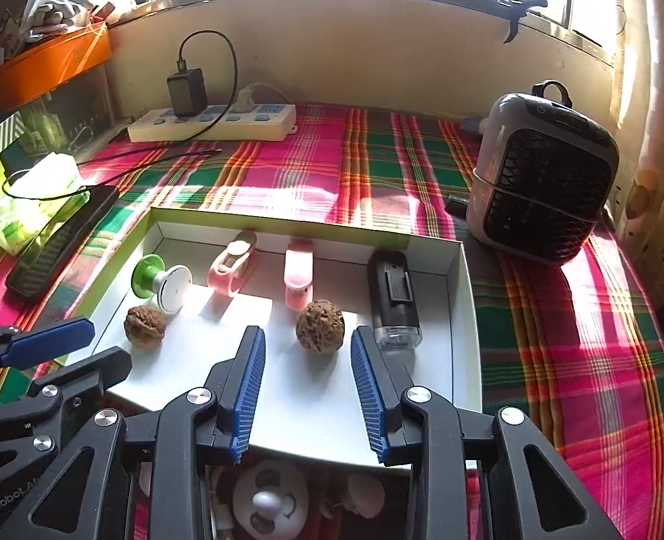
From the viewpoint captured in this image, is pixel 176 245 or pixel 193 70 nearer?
pixel 176 245

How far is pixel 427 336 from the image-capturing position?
0.195m

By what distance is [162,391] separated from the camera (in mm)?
161

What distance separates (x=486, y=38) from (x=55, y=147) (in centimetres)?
69.5

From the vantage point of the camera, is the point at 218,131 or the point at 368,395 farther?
the point at 218,131

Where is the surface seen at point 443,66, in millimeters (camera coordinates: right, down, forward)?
(175, -302, 387)

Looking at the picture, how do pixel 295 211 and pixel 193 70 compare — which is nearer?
pixel 295 211

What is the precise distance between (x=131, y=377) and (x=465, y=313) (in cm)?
21.1

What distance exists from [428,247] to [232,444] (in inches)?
7.06

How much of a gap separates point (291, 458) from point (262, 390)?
54 mm

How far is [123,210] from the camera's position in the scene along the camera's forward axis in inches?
10.78

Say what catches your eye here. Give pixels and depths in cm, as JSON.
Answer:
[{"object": "shallow white box", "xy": [465, 322], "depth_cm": 17.7}, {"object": "small fan heater", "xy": [545, 173], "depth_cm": 18.2}, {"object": "phone", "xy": [60, 242], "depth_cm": 23.1}, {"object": "white panda toy", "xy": [271, 503], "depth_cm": 11.0}]

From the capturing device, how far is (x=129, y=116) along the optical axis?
1.546 feet

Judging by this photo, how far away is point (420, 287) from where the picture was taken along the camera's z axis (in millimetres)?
221

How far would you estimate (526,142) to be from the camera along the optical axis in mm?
176

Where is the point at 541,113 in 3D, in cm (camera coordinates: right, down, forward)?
(14.5, -10.2, 16.2)

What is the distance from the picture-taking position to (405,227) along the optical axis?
0.269 m

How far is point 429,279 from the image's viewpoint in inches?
8.87
